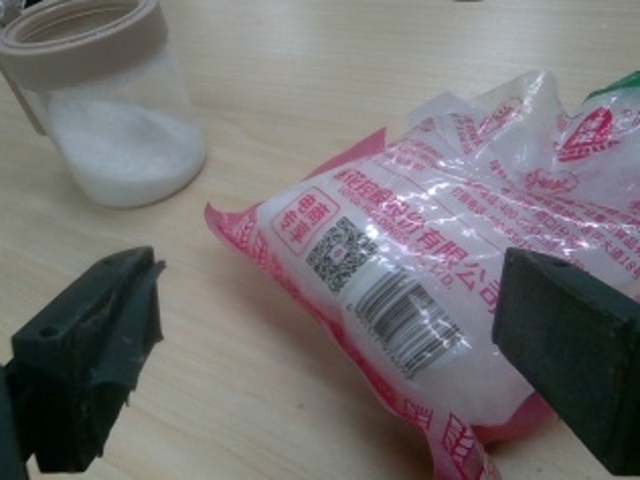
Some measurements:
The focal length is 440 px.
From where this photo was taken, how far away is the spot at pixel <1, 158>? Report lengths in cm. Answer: 29.7
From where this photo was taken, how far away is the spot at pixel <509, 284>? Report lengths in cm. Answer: 9.1
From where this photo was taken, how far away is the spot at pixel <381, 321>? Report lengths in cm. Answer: 12.9
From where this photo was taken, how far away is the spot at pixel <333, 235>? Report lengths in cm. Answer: 15.2
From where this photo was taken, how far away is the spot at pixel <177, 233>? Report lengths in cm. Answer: 22.5
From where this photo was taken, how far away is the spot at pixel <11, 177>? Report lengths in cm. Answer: 27.9
